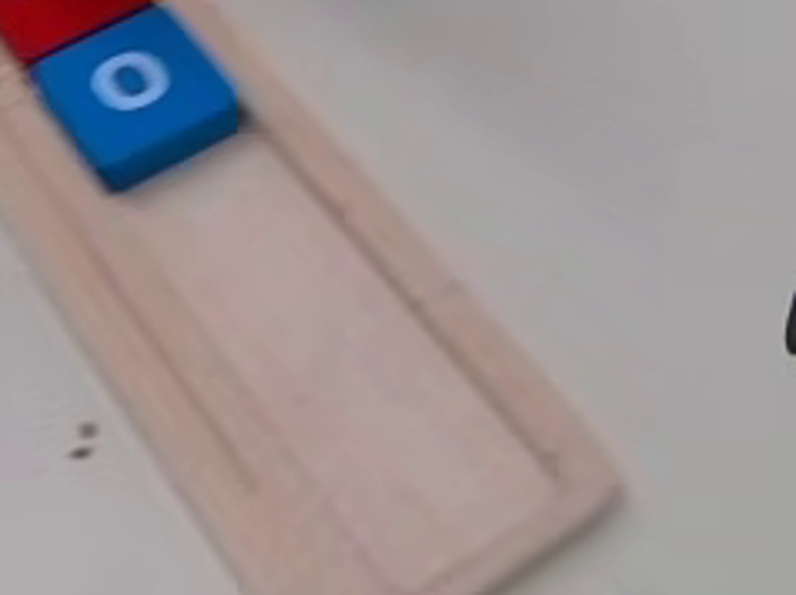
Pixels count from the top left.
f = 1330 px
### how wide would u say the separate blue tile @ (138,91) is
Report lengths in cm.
roughly 3.0 cm

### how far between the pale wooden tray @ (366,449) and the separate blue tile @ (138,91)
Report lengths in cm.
Close to 7.9 cm.

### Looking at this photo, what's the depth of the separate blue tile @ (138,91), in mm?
Maybe 247 mm.

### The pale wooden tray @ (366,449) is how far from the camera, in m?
The camera is 0.217 m from the pale wooden tray @ (366,449).

